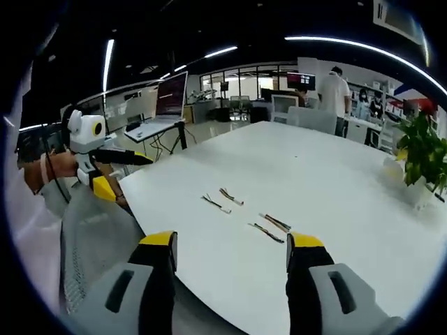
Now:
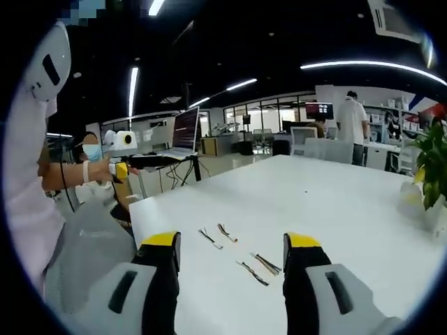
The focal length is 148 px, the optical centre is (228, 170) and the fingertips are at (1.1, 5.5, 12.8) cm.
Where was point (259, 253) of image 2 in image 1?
[268, 213]
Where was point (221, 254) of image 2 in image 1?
[228, 217]
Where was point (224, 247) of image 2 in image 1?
[232, 211]
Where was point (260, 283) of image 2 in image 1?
[275, 241]
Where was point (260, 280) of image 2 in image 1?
[275, 239]
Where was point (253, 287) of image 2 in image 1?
[266, 245]
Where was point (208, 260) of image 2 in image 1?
[215, 224]
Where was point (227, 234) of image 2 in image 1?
[232, 197]
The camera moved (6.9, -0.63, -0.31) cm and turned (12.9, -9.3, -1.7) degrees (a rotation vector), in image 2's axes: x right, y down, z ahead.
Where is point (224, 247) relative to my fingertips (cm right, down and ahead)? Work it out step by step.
Match in image 1: (232, 211)
Lens distortion: small
Corrected for the turn = (232, 211) rotated by (-12.9, 9.3, 1.7) degrees = (256, 252)
Shift in x = 256 - 224 = 32 px
Pixels from centre = 256 - 228 = 28 px
Depth = (focal length × move right - pixels from centre × move ahead) / shift = (148 × 6.9 - 28 × (-0.31)) / 32 = (1021.2 - (-8.68)) / 32 = 1029.88 / 32 = 32.2 cm
Right of the camera ≈ -1.0 cm
Down from the camera ≈ 18.6 cm
Offset = (right, down, depth) - fingertips = (-1.0, 18.6, 32.2) - (1.1, 5.5, 12.8) = (-2.1, 13.1, 19.4) cm
Between the fingers? no
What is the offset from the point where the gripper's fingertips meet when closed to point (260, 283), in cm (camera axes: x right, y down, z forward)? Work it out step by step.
Match in image 1: (275, 241)
Lens distortion: large, but it mostly cancels out here
Corrected for the turn = (275, 241) rotated by (-12.9, 9.3, 1.7) degrees = (310, 298)
Shift in x = 310 - 260 = 50 px
Pixels from centre = 310 - 228 = 82 px
Depth = (focal length × move right - pixels from centre × move ahead) / shift = (148 × 6.9 - 82 × (-0.31)) / 50 = (1021.2 - (-25.42)) / 50 = 1046.62 / 50 = 20.9 cm
Right of the camera ≈ 5.8 cm
Down from the camera ≈ 20.7 cm
Offset = (right, down, depth) - fingertips = (5.8, 20.7, 20.9) - (1.1, 5.5, 12.8) = (4.7, 15.2, 8.1) cm
Between the fingers? no
